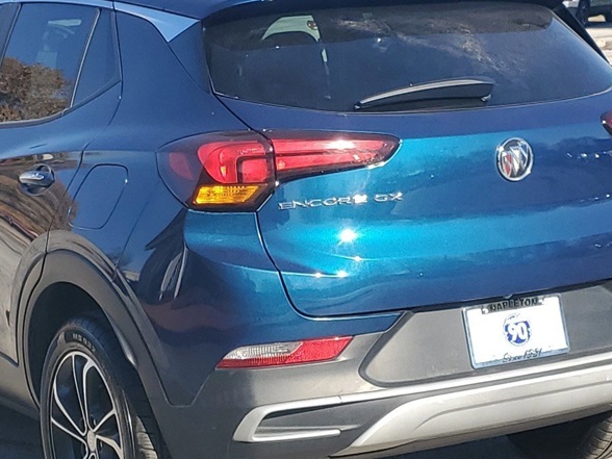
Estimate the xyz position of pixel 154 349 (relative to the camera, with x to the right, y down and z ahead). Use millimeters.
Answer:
(-421, 332, 3953)

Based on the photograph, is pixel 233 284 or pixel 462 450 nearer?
pixel 233 284

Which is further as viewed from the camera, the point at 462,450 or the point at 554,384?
the point at 462,450

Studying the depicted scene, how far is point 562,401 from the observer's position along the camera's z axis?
408cm

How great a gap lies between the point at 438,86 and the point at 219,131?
65 centimetres

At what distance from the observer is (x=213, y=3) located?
4.15 m

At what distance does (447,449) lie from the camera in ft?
17.7

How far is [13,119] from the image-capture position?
4.89 m

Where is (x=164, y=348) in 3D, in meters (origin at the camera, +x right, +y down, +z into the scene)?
(-0.39, 0.33, 3.91)

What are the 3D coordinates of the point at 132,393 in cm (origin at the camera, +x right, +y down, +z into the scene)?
(-50, 47, 410)

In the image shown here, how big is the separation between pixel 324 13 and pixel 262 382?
1.10m

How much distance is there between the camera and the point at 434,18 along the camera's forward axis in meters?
4.26

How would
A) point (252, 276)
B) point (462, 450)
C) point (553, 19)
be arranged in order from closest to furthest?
point (252, 276) < point (553, 19) < point (462, 450)

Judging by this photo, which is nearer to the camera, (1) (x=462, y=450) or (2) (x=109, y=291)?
(2) (x=109, y=291)

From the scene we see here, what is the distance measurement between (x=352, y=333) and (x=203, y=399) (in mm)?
444

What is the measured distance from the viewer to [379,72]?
404cm

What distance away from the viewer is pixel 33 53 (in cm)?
492

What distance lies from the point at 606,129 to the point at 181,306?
1362 mm

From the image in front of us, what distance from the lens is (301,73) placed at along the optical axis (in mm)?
3991

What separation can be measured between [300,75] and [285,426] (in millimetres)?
969

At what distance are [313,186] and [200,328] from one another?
1.59ft

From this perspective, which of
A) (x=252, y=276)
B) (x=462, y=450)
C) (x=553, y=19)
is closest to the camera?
(x=252, y=276)

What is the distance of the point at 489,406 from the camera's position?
3.96 m
